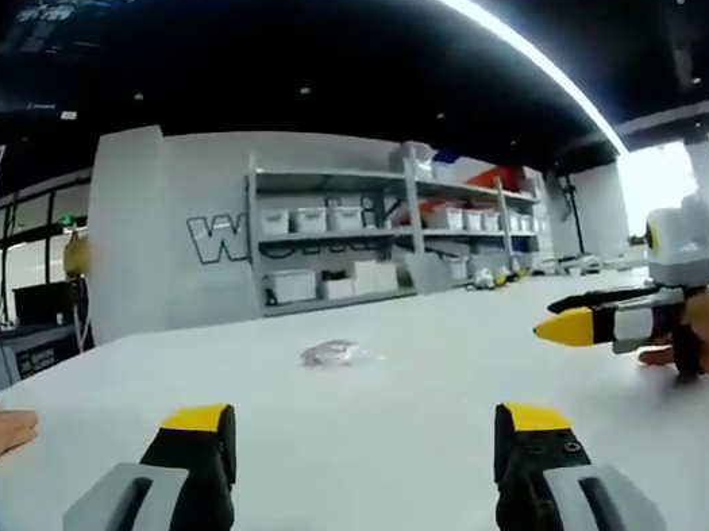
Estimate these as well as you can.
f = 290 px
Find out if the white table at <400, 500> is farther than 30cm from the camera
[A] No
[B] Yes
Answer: [A]
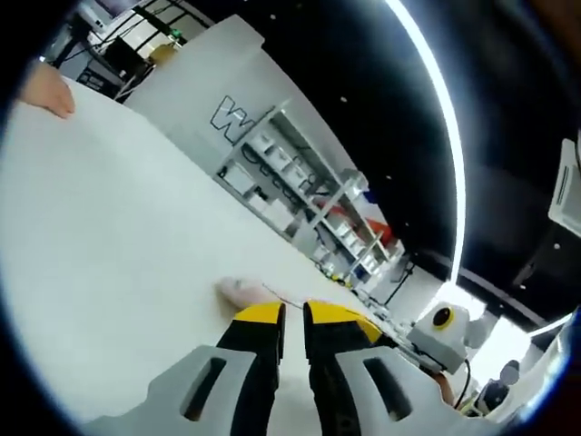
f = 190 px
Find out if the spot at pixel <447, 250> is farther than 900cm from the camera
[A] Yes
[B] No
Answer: [B]
